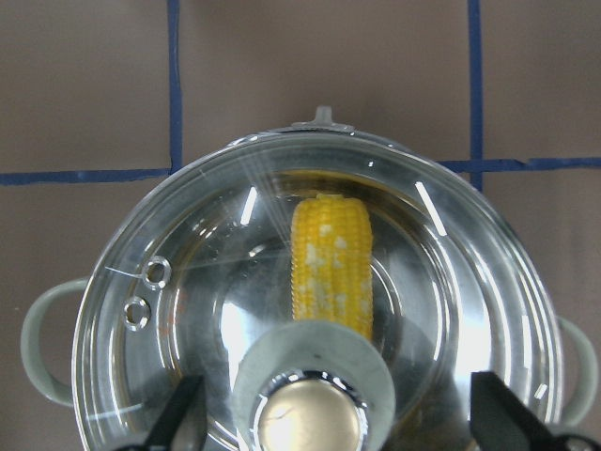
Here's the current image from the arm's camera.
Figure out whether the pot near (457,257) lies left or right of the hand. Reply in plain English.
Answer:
To center on the pot near (457,257), the arm must translate right.
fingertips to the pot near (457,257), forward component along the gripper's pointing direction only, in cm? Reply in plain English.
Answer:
The fingertips would come level with the pot near (457,257) after a forward move of 9 centimetres.
